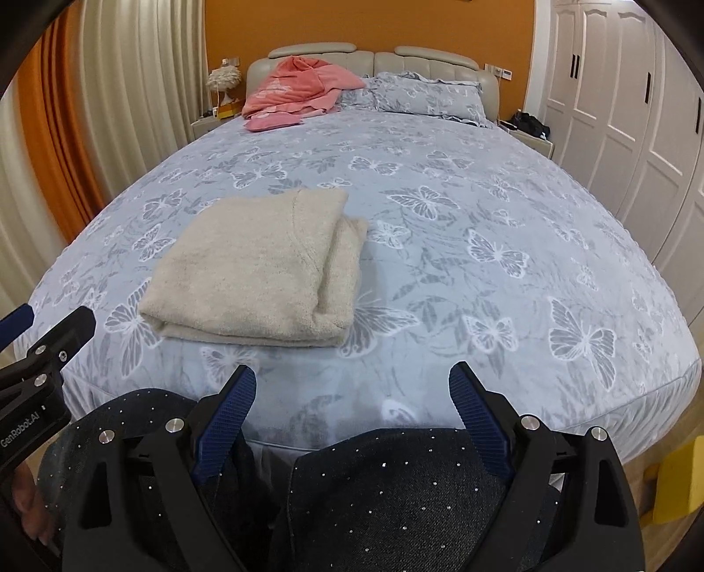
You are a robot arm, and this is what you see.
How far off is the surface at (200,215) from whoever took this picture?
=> Roughly 335 millimetres
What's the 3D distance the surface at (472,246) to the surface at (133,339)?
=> Roughly 515 millimetres
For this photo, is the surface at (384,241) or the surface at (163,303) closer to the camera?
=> The surface at (163,303)
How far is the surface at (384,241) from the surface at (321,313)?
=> Roughly 204 millimetres
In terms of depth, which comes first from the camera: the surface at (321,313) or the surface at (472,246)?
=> The surface at (321,313)
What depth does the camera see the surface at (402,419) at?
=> Roughly 224 millimetres
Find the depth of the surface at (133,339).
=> Roughly 269 millimetres
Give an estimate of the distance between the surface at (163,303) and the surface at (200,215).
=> Roughly 155 millimetres
